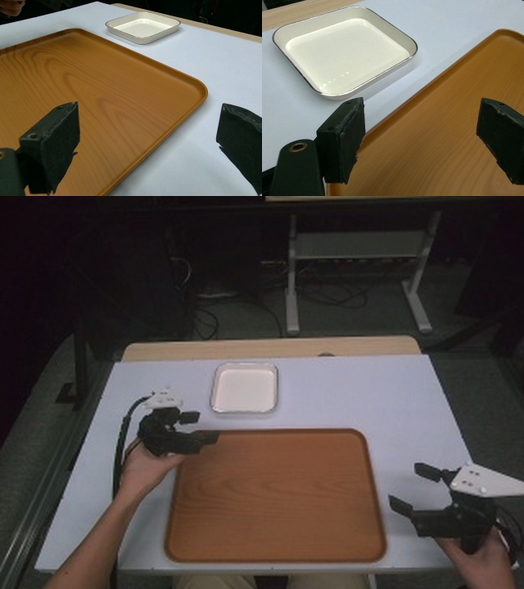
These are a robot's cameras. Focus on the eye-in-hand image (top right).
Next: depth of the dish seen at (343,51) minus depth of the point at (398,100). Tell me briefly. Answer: I'd say 4.5cm.
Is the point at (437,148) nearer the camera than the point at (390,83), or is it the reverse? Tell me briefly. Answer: That would be the point at (437,148).
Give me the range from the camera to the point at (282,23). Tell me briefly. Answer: It's roughly 32.2cm from the lens.
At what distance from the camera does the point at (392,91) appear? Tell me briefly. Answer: I'd estimate 22.7cm.
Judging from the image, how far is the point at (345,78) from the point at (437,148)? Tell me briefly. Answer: I'd say 14.2cm.
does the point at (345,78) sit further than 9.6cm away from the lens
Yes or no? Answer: Yes
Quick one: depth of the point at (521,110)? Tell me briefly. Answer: It's 21.5cm away.
